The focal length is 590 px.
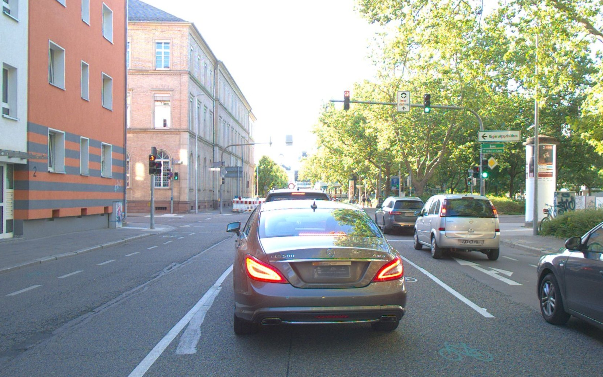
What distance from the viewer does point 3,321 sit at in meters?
7.48

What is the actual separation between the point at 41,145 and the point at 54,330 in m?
13.3

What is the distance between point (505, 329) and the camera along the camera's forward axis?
268 inches

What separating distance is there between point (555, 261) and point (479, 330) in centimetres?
137

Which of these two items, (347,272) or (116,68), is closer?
(347,272)

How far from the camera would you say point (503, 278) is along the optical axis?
11.2 metres

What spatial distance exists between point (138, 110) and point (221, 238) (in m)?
26.0

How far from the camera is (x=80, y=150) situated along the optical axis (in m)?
22.1

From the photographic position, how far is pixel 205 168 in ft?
174

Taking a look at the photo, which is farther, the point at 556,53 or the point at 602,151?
the point at 602,151

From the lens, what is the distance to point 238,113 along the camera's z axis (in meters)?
74.0

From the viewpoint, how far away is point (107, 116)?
82.4ft

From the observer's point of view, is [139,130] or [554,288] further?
[139,130]

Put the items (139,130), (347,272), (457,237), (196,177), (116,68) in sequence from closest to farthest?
(347,272) < (457,237) < (116,68) < (139,130) < (196,177)

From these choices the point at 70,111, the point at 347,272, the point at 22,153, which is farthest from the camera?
the point at 70,111

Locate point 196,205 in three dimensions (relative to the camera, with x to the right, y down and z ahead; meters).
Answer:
(-8.41, 1.30, 47.52)

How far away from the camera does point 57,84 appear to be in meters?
20.7

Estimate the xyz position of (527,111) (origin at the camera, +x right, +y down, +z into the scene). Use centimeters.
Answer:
(2057, -664, 5311)

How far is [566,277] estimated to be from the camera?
274 inches

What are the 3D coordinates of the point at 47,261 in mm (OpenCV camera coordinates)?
(-5950, 1631, 13986)

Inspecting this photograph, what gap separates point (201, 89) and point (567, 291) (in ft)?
150

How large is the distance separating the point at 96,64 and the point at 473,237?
16578 mm

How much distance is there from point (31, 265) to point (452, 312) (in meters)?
9.71
